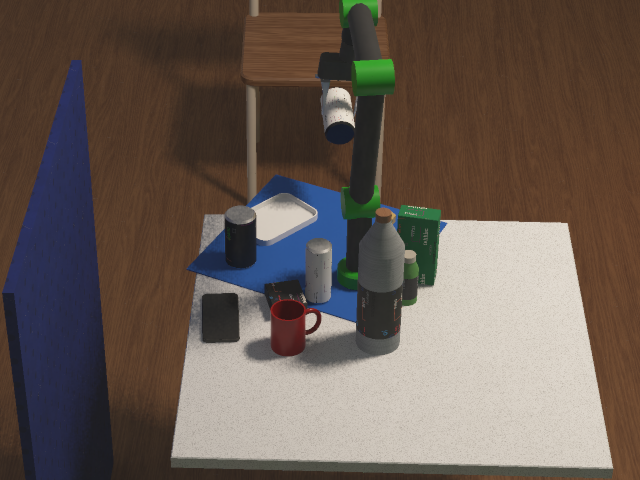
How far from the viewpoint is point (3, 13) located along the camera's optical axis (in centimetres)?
593.7

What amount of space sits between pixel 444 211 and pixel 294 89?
2.854 feet

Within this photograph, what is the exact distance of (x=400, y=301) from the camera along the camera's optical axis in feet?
10.195

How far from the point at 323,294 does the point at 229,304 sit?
19.2cm

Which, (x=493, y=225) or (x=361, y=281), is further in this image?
(x=493, y=225)

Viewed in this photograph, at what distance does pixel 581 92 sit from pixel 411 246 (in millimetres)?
2404

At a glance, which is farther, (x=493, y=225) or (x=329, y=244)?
(x=493, y=225)

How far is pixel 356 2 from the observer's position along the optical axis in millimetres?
3258

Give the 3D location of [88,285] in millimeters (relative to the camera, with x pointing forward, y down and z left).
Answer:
(3510, 100, 507)

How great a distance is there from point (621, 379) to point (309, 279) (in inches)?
53.46

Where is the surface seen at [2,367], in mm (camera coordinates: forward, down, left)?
(4286, 341, 848)

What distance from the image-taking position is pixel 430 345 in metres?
3.181

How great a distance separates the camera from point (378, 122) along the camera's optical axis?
9.975ft

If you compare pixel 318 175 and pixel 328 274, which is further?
pixel 318 175

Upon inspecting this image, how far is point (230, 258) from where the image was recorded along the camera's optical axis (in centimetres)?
336.3

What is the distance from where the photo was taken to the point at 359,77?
2.940 m

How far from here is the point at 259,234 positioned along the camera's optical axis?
11.394 feet
